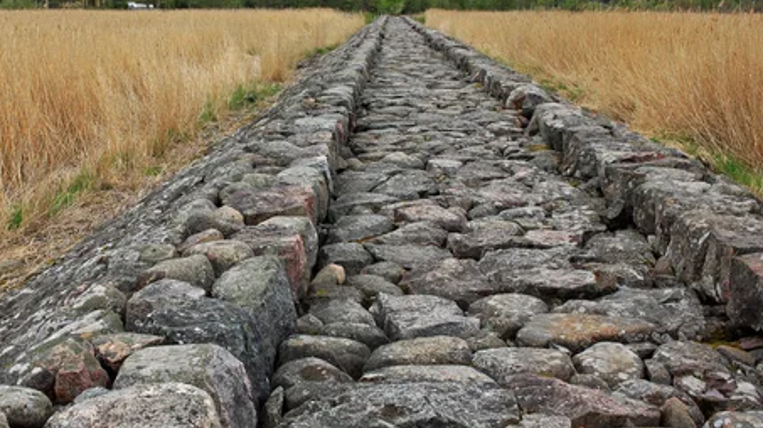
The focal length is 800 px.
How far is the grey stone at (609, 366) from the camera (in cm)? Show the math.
Edges: (573, 362), (643, 362)
Physical size ≈ 19.2 cm
Size in the image = 643 - 573 = 70 px
Distance = focal length * physical size / size in the image = 800 * 19.2 / 70 = 219.4 cm
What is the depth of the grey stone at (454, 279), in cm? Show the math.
Edges: (410, 272), (494, 293)
Physical size ≈ 31.3 cm
Size in the image = sqrt((494 - 410)^2 + (293 - 272)^2) = 87 px
Distance = focal length * physical size / size in the image = 800 * 31.3 / 87 = 287.8 cm
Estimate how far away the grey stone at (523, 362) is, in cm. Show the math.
Edges: (473, 364), (573, 363)
Physical size ≈ 27.1 cm
Size in the image = sqrt((573 - 473)^2 + (364 - 363)^2) = 100 px
Distance = focal length * physical size / size in the image = 800 * 27.1 / 100 = 216.8 cm
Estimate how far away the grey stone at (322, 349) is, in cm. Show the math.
Edges: (280, 346), (367, 360)
Physical size ≈ 25.2 cm
Size in the image = sqrt((367 - 280)^2 + (360 - 346)^2) = 88 px
Distance = focal length * physical size / size in the image = 800 * 25.2 / 88 = 229.1 cm
